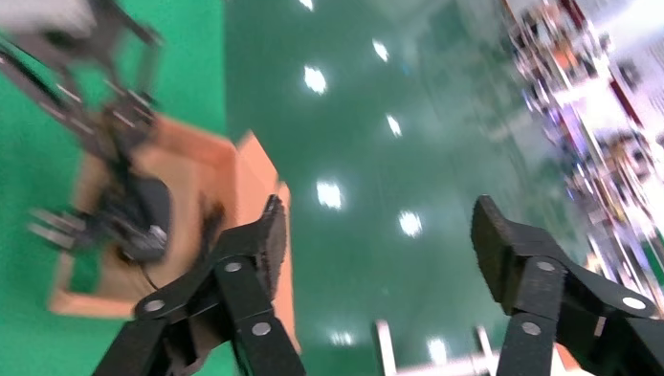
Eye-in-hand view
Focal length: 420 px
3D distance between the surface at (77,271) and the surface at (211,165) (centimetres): 23.8
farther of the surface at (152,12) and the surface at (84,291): surface at (152,12)
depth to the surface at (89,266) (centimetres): 45.7
